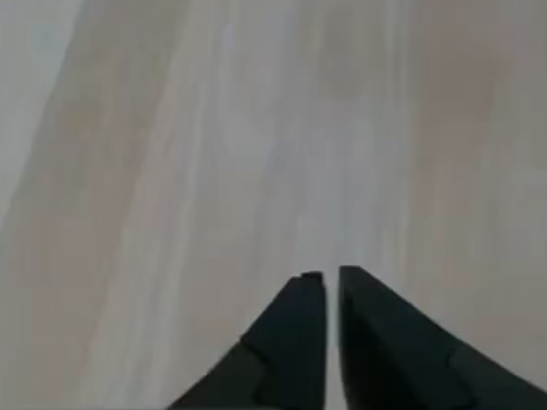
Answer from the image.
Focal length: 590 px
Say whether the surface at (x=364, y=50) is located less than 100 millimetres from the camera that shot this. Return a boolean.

false

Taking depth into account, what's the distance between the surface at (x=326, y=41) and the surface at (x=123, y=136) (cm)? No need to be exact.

about 8 centimetres

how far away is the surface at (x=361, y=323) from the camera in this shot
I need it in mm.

about 85 millimetres

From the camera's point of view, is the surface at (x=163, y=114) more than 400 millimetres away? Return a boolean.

false

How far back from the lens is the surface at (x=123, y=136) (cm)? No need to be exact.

about 21 centimetres

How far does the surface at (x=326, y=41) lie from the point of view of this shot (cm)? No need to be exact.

about 21 centimetres

